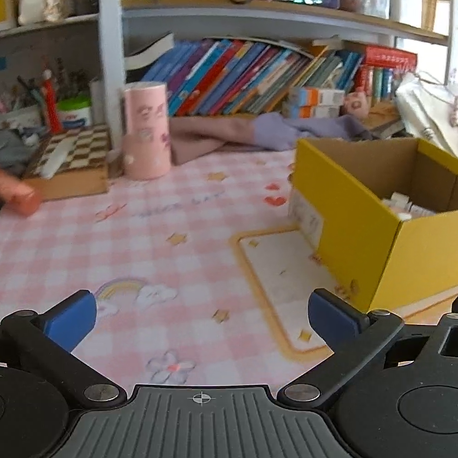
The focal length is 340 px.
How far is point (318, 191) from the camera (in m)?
0.382
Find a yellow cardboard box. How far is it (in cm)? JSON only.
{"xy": [393, 262], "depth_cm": 26.6}
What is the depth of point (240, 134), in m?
0.676
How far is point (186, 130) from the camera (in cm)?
67.3
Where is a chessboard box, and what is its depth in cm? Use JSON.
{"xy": [83, 174], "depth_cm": 51.5}
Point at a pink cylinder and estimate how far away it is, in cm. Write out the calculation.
Pixel: (147, 149)
Endpoints: (142, 82), (148, 179)
Apparent size = sqrt((148 - 142)^2 + (179 - 82)^2) = 97 px
True size: about 16.3 cm
Distance = focal length * true size / apparent size = 340 * 16.3 / 97 = 57.1 cm
